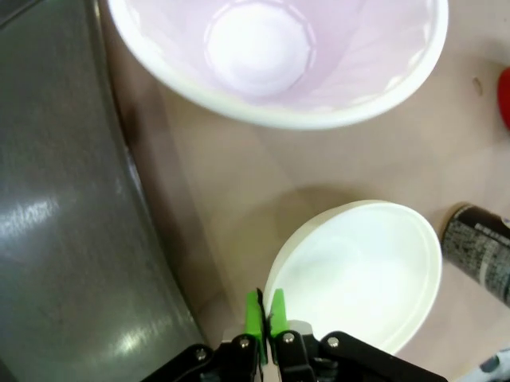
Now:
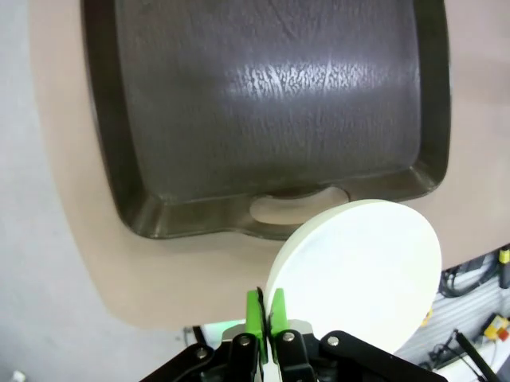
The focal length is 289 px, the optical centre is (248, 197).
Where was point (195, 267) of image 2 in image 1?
out of view
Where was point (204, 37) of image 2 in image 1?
out of view
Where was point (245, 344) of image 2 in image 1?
on the gripper
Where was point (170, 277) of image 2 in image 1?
out of view
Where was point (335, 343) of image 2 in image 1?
on the gripper
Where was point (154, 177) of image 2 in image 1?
out of view
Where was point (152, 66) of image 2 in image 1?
out of view
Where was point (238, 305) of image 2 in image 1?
out of view
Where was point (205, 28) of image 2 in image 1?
out of view
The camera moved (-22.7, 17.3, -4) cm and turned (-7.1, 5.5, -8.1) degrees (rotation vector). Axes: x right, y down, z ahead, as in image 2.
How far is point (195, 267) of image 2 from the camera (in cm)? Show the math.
Same point in image 1: out of view, so can't triangulate
Depth: about 25.9 cm
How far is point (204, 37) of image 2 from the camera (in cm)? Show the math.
Same point in image 1: out of view, so can't triangulate
Depth: about 19.2 cm
